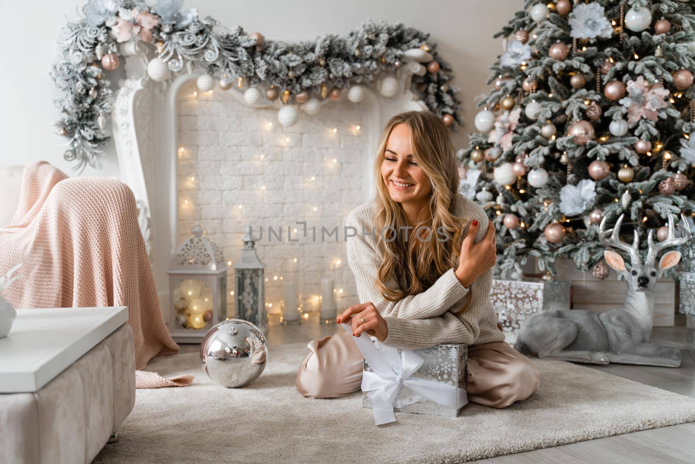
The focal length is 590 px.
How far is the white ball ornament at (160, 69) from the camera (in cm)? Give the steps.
Edge pixels: (158, 57), (158, 82)
Real span ~ 13.0 cm
Span in the image = 82 - 57 = 25 px
Distance = focal length * real span / span in the image = 590 * 13.0 / 25 = 306.8 cm
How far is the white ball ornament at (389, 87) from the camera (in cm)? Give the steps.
Edge pixels: (388, 76), (388, 97)
Real span ~ 13.0 cm
Span in the image = 97 - 76 = 21 px
Distance = focal length * real span / span in the image = 590 * 13.0 / 21 = 365.2 cm
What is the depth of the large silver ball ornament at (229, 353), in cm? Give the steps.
Edge pixels: (234, 318), (234, 388)
Real span ~ 24.1 cm
Span in the image = 388 - 318 = 70 px
Distance = focal length * real span / span in the image = 590 * 24.1 / 70 = 203.1 cm
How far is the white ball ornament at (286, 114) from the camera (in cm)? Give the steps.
Edge pixels: (287, 104), (287, 127)
Real span ~ 12.9 cm
Span in the image = 127 - 104 = 23 px
Distance = focal length * real span / span in the image = 590 * 12.9 / 23 = 330.9 cm
